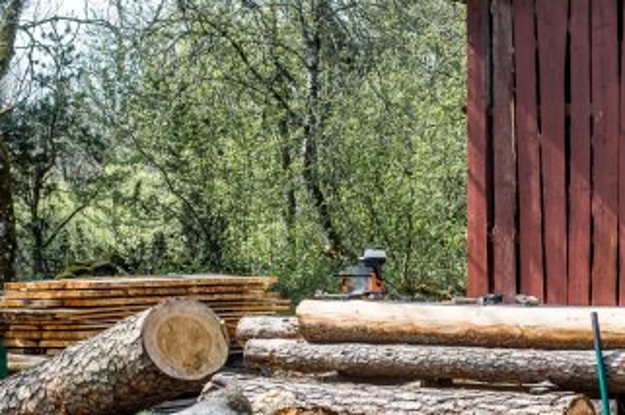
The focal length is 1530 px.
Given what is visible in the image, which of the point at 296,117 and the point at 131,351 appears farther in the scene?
the point at 296,117

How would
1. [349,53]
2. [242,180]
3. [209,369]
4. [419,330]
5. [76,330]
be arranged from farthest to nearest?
[242,180] → [349,53] → [76,330] → [419,330] → [209,369]

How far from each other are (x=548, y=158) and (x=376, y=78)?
24.2 ft

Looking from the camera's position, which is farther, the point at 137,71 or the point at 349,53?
the point at 137,71

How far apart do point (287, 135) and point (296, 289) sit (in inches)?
112

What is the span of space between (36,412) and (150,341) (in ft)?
3.57

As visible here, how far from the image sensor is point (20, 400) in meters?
8.56

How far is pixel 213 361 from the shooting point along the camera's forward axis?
769 centimetres

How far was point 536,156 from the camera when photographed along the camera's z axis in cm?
1581

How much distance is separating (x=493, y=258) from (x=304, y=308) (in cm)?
319

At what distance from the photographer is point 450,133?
24.3 meters

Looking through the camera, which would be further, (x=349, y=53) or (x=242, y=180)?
(x=242, y=180)

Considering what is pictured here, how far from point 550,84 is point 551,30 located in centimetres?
56

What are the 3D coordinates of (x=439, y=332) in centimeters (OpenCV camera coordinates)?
(104, 103, 1254)

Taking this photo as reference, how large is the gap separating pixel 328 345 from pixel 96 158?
35.1 ft

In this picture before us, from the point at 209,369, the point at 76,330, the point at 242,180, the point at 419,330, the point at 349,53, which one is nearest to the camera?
the point at 209,369

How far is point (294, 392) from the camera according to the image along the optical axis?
1214 cm

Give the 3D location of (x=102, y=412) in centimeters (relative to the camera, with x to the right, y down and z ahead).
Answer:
(-110, 107, 802)

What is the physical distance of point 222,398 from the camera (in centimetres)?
860

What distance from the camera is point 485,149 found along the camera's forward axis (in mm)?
16031

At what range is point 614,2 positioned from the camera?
614 inches

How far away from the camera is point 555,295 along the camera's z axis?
1568cm

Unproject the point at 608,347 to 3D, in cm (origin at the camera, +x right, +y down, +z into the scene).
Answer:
(228, 108, 1169)
